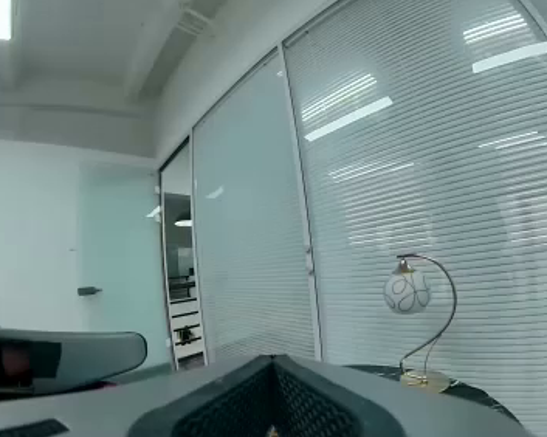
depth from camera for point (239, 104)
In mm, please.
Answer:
1546 millimeters.
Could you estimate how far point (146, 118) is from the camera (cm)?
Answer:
275.8 centimeters.
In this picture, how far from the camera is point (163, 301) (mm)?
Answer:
2489 millimeters.
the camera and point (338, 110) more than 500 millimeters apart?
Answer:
Yep.
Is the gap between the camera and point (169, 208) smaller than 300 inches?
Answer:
Yep.
